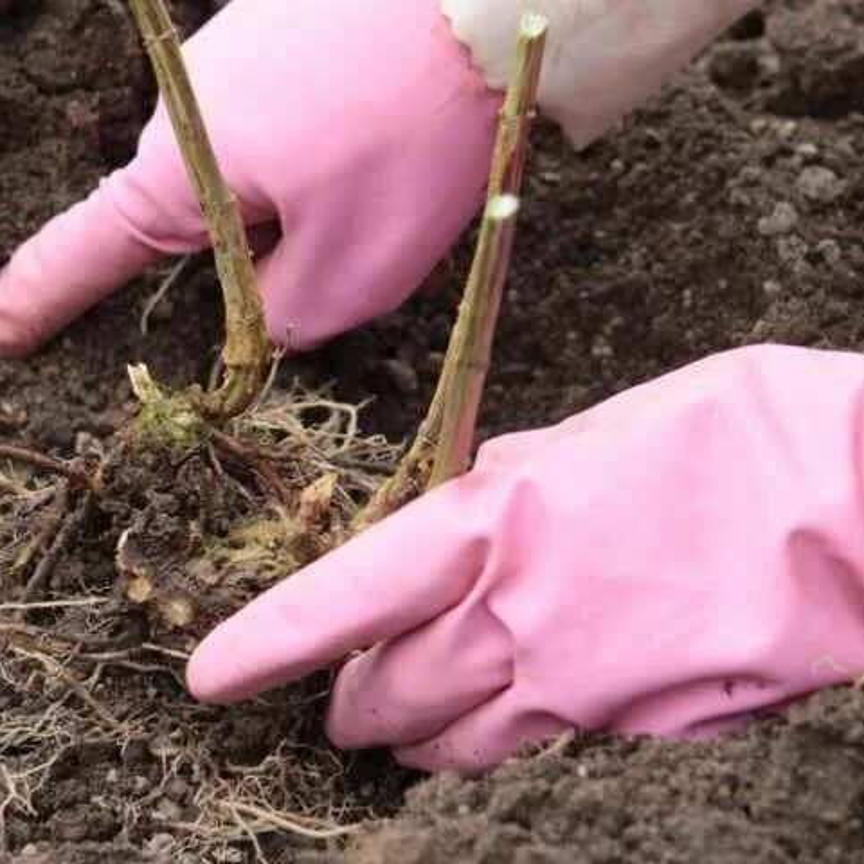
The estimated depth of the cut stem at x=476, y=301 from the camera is 565 mm.
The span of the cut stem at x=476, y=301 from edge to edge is 8 mm.
